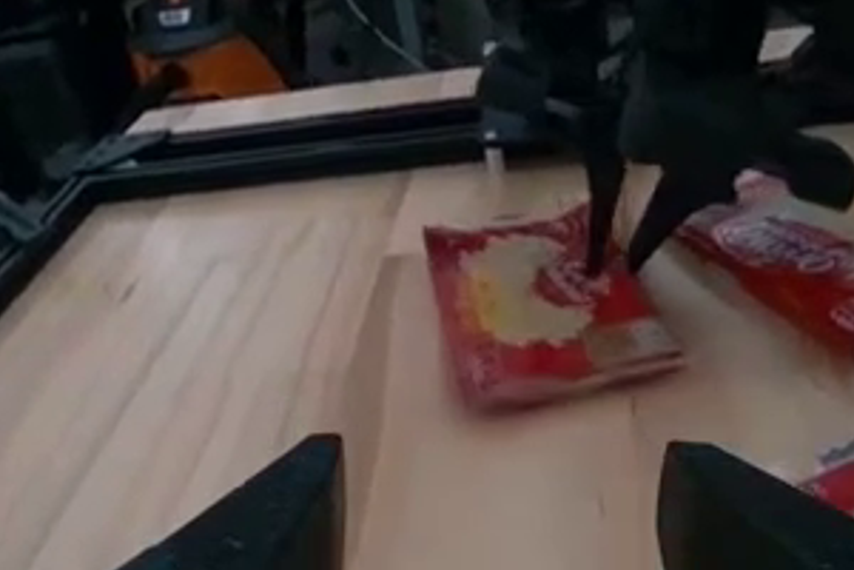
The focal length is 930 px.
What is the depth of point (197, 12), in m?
2.68
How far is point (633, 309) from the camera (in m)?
0.44
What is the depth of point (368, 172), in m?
0.66
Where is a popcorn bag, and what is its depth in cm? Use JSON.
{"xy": [556, 332], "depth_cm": 43.8}
